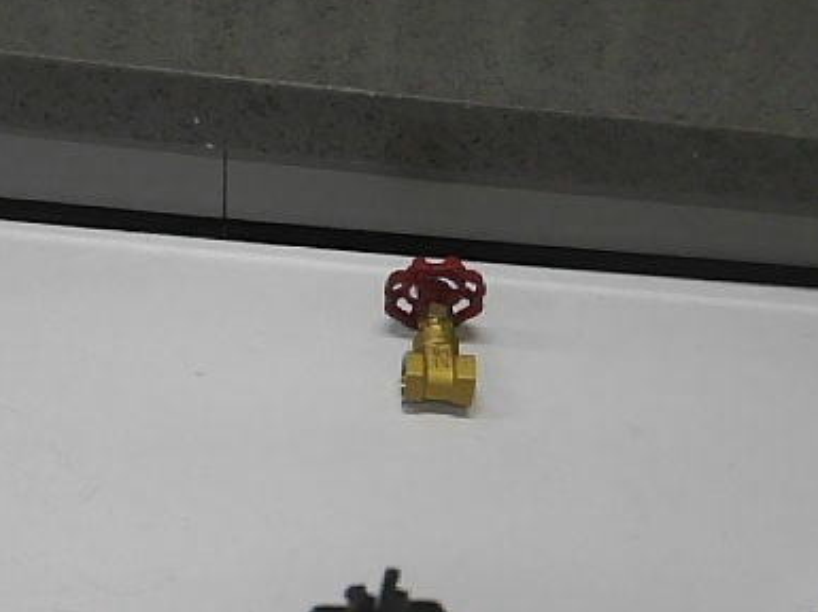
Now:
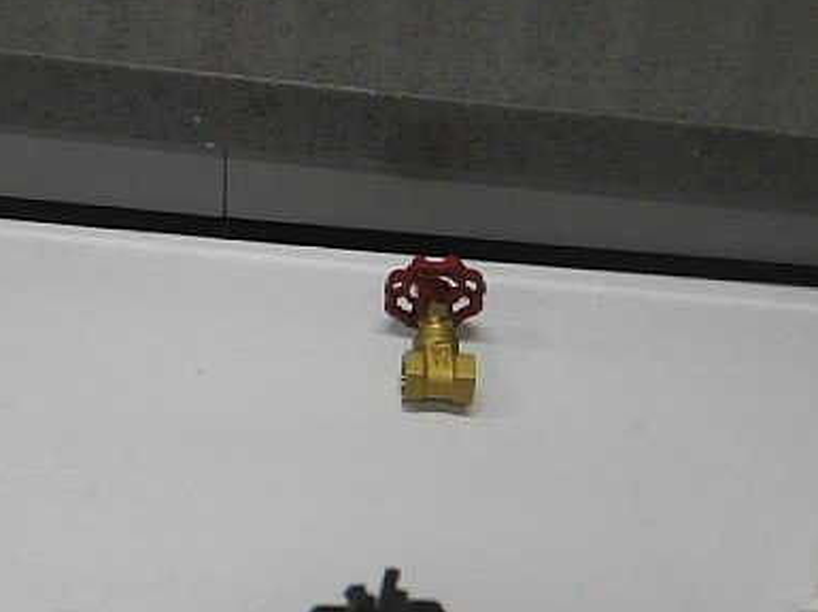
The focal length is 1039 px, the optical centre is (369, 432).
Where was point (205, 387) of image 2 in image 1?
[204, 389]
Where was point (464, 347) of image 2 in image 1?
[464, 348]
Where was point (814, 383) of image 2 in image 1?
[815, 384]
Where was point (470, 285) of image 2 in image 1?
[470, 286]
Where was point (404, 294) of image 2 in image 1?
[404, 295]
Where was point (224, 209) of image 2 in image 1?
[223, 210]
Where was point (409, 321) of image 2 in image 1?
[408, 322]
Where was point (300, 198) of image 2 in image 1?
[300, 200]
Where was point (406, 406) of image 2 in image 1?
[406, 408]
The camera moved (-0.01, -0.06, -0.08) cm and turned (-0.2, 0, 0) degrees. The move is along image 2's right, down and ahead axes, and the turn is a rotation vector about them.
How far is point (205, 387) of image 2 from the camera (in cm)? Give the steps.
Same point in image 1: (204, 389)
Lens distortion: small
Corrected for the turn = (204, 389) rotated by (0.2, 0, 0) degrees = (204, 385)
Shift in y = 385 − 387 = -2 px, too small to triangulate
Depth ≈ 49.9 cm
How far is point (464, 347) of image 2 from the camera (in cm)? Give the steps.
Same point in image 1: (464, 348)
Lens distortion: small
Corrected for the turn = (464, 348) rotated by (0.2, 0, 0) degrees = (464, 344)
Shift in y = 344 − 347 = -3 px, too small to triangulate
Depth ≈ 54.4 cm
